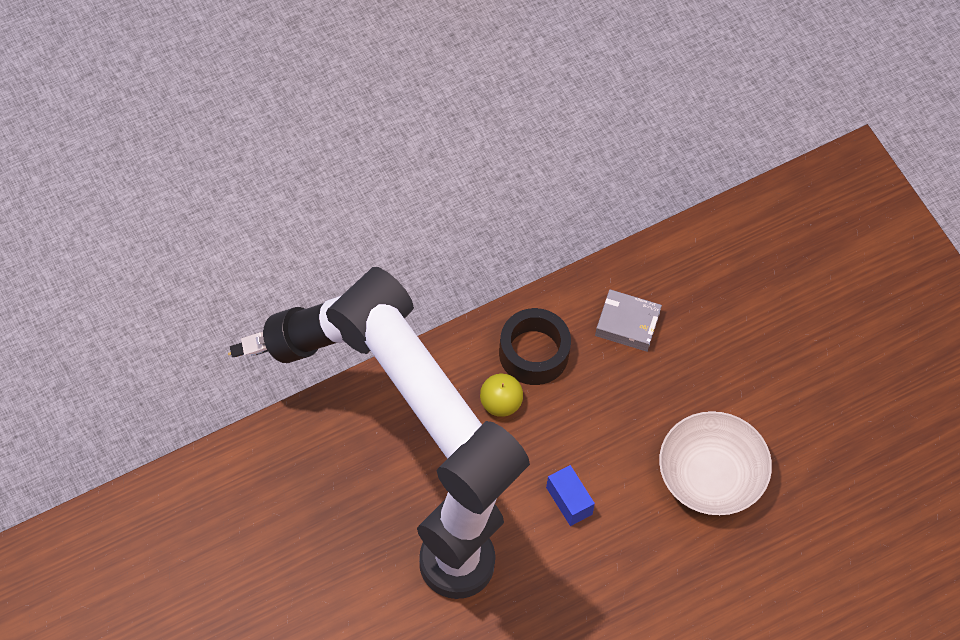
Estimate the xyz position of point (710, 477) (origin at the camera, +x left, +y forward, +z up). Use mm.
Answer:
(-345, 3780, -236)

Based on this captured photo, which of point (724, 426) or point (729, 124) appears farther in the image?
point (729, 124)

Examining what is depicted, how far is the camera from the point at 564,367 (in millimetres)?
3846

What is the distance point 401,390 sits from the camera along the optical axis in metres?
3.44

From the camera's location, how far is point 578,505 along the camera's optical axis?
370.9 centimetres

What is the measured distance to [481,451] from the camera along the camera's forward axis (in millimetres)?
3303

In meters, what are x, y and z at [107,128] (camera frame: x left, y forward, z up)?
(0.747, 5.062, 0.384)

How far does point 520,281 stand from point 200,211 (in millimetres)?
648

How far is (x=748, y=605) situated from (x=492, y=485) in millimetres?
583

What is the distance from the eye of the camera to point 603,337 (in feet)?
12.72

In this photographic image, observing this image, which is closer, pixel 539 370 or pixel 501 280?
pixel 539 370

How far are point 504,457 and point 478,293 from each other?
64.64 inches

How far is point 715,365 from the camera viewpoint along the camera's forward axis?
386.9cm

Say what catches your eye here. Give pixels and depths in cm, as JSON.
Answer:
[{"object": "box", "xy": [628, 320], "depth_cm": 386.6}]

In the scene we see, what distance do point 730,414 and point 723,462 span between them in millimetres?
74

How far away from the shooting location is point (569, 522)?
373.4 cm

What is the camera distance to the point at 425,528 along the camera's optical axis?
11.605 feet
